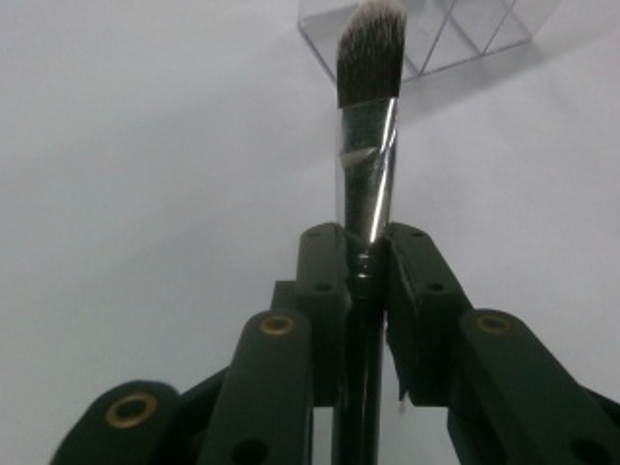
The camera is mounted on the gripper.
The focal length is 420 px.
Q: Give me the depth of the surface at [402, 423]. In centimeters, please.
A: About 14.6 centimeters from the camera.
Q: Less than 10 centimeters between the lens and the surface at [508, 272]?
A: no
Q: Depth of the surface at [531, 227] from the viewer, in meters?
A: 0.185 meters, roughly.
